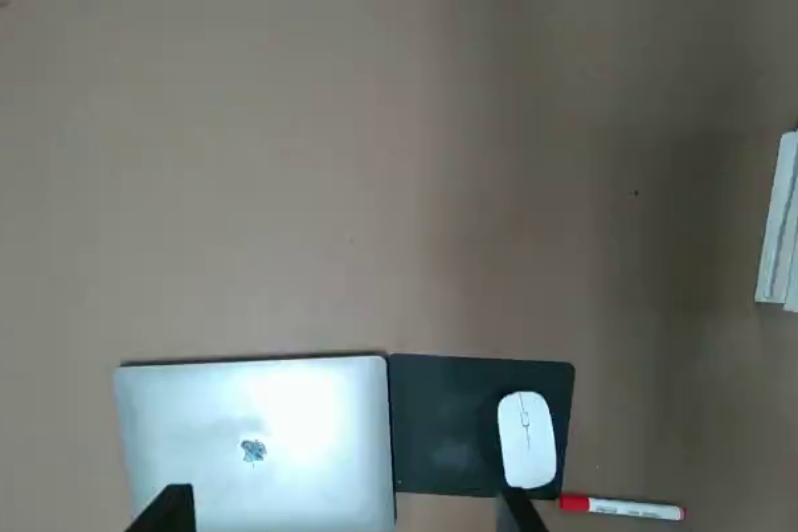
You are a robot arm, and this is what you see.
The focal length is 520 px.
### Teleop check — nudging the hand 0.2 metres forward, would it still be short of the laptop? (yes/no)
Yes

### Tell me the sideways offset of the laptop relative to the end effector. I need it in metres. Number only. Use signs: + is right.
-0.109

